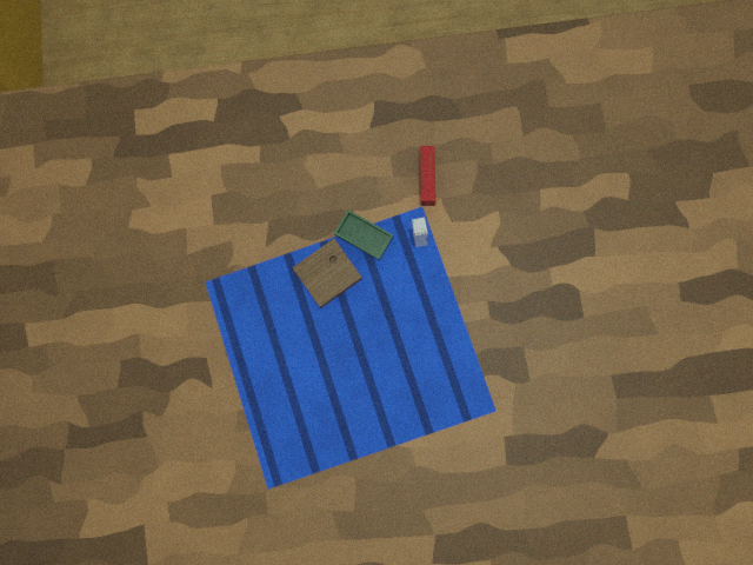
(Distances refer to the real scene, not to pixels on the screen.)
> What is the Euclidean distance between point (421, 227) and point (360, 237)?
12 centimetres.
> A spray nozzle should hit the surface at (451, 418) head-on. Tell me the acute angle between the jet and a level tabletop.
89 degrees.
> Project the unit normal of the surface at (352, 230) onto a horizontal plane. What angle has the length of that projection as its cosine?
90 degrees.
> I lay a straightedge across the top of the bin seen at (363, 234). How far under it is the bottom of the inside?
1 centimetre.
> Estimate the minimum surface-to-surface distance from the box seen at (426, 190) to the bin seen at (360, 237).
6 centimetres.
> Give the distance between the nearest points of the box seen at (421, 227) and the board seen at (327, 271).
9 centimetres.
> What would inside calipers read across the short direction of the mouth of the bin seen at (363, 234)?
3 centimetres.
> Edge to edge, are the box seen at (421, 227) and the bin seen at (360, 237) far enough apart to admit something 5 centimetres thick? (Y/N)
N.
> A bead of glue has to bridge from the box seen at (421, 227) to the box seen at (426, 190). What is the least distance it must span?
4 centimetres.
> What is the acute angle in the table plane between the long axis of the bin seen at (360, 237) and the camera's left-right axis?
30 degrees.
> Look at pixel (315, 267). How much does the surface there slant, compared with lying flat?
0 degrees.
